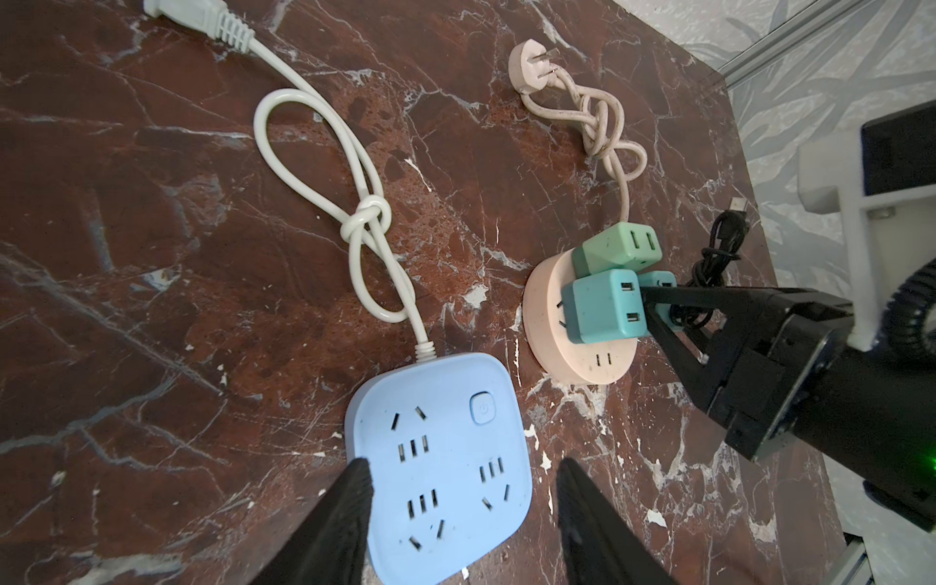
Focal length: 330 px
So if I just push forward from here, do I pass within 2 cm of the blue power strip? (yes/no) No
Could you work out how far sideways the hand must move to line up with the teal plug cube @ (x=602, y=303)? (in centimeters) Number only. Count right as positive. 9.1
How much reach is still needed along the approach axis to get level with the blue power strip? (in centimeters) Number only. 6.5
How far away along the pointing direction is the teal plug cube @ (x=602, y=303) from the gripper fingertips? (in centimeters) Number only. 12.5
